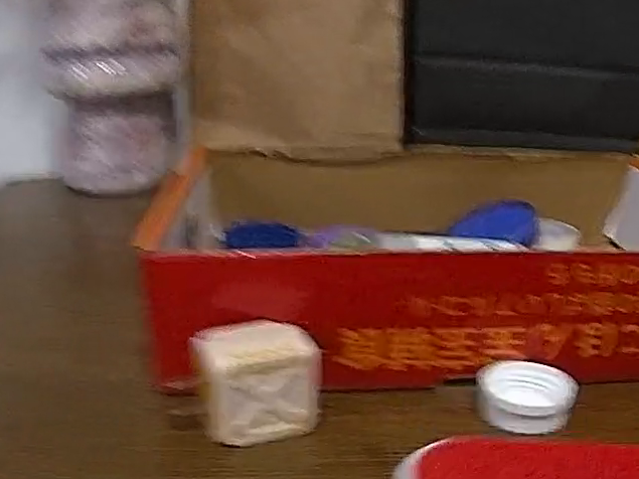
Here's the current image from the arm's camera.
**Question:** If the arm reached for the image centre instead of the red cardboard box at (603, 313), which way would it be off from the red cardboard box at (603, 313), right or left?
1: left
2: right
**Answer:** 1

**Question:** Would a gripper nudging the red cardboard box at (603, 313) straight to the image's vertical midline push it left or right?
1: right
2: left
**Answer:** 2

